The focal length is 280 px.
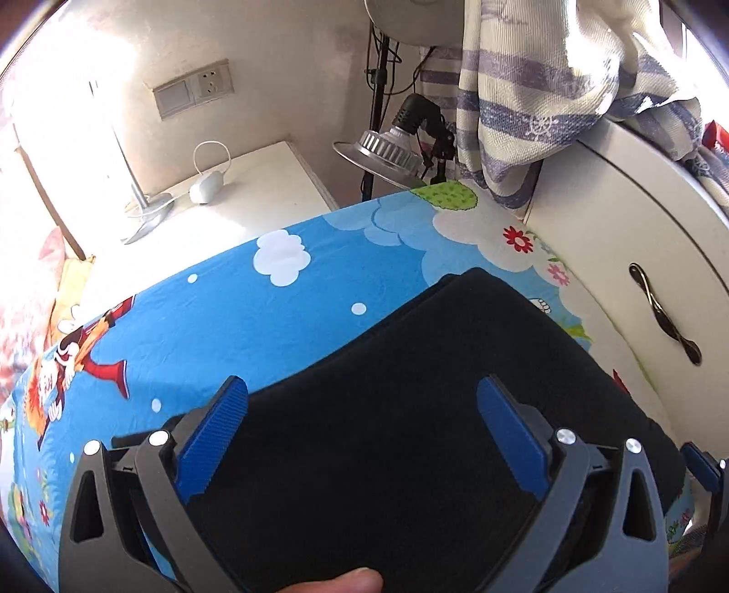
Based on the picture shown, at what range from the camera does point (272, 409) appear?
13.2 centimetres

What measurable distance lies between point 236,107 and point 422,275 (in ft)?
1.84

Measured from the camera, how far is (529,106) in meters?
0.19

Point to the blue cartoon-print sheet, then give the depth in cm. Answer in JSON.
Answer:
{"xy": [228, 310], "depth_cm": 24.6}

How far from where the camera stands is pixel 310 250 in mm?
288

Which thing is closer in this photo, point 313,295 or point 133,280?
point 313,295

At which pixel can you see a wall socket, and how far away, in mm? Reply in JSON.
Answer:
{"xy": [194, 89], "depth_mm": 385}

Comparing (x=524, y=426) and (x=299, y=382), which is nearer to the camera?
(x=524, y=426)

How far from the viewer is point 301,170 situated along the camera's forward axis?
0.46 m

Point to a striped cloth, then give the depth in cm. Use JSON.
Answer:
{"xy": [538, 101], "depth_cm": 17.7}

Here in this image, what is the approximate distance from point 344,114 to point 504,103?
501 millimetres

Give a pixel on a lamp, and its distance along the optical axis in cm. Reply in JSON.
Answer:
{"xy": [392, 146], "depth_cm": 39.2}

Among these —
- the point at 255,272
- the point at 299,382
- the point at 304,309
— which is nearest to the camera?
the point at 299,382

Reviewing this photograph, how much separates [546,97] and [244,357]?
365 mm

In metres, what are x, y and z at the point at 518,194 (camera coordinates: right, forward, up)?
(0.181, 0.275, 0.122)

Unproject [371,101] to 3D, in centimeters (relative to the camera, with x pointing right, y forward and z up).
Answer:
(1.9, 58.0, 49.7)

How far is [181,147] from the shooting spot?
1.527ft

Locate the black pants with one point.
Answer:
(438, 365)

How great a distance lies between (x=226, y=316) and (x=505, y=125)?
0.34m

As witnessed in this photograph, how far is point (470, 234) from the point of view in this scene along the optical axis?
294 millimetres

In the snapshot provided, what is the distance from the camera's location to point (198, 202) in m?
0.42

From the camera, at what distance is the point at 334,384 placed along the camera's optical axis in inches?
5.40

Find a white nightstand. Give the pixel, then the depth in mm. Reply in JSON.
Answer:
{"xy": [237, 192], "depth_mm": 441}
